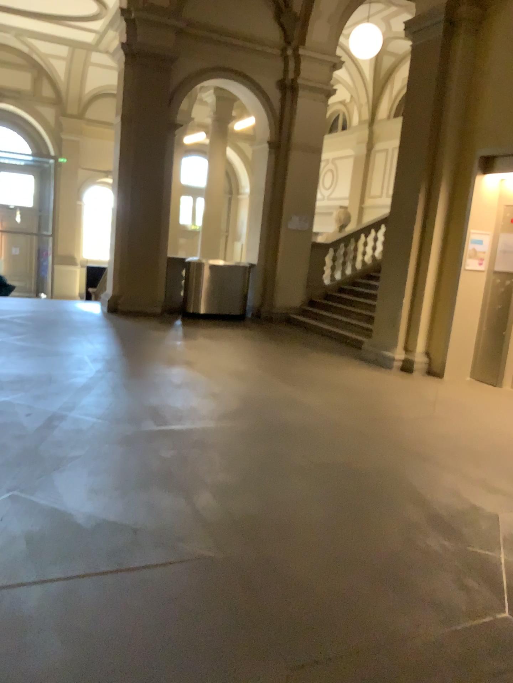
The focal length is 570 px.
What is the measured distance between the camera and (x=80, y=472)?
3.31 m

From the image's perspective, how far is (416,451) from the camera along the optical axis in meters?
4.24

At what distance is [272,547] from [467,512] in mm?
1269

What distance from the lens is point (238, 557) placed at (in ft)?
8.48

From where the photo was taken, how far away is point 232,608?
2229mm

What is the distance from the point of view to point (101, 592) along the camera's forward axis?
2250 millimetres

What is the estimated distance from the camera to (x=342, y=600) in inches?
92.7

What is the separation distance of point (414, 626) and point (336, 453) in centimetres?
180

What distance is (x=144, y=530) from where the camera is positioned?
8.98 ft

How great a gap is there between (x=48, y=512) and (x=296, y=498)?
1.32 metres

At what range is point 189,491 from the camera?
3215 millimetres

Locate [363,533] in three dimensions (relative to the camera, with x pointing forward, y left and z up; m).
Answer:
(2.92, -0.54, -0.99)

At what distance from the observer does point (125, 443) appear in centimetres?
383

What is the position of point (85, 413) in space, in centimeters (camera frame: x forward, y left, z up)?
(432, 130, -56)

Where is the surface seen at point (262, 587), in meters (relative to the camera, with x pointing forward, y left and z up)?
(2.38, -0.02, -1.03)

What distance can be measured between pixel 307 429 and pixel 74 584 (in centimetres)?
247
